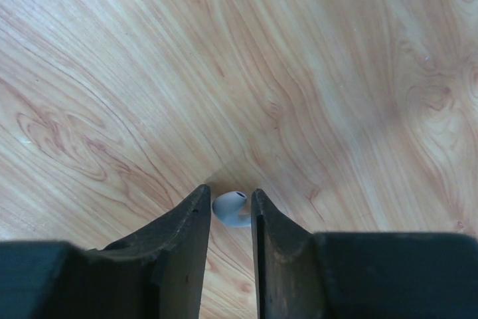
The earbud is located 0.2 in from the end effector's fingertips.
